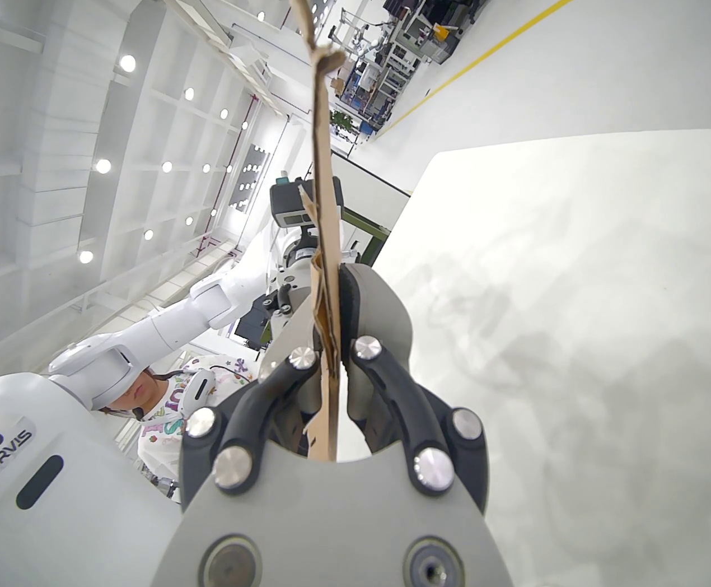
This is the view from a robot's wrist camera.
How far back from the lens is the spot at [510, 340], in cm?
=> approximately 25.7 cm
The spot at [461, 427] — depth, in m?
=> approximately 0.069 m
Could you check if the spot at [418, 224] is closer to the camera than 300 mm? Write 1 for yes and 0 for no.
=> 0
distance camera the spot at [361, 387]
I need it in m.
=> approximately 0.087 m
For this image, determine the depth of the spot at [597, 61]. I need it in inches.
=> approximately 38.0 in
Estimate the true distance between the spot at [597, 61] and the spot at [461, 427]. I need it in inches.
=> approximately 65.7 in
